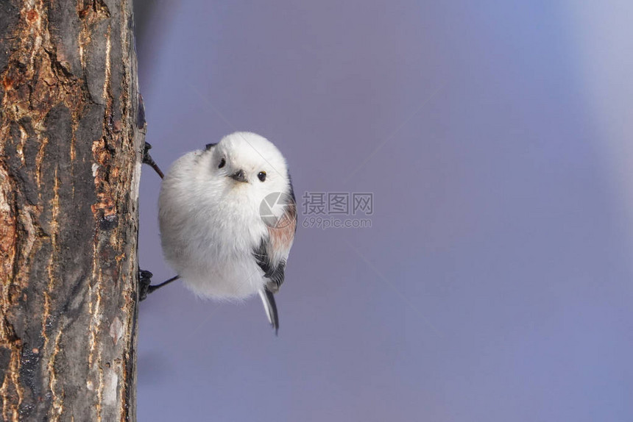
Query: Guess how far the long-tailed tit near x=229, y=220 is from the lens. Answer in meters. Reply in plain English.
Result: The long-tailed tit near x=229, y=220 is at a depth of 0.298 m.
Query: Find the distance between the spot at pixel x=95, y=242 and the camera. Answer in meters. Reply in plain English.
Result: The camera is separated from the spot at pixel x=95, y=242 by 0.240 m.
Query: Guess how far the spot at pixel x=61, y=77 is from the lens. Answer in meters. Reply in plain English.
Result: The camera sees the spot at pixel x=61, y=77 at a depth of 0.232 m.
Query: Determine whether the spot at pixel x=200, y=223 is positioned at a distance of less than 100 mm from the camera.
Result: no
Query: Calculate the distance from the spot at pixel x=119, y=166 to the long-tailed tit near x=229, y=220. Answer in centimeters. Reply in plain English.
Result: The segment joining the spot at pixel x=119, y=166 and the long-tailed tit near x=229, y=220 has a length of 6.3 cm.
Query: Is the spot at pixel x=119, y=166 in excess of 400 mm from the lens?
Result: no
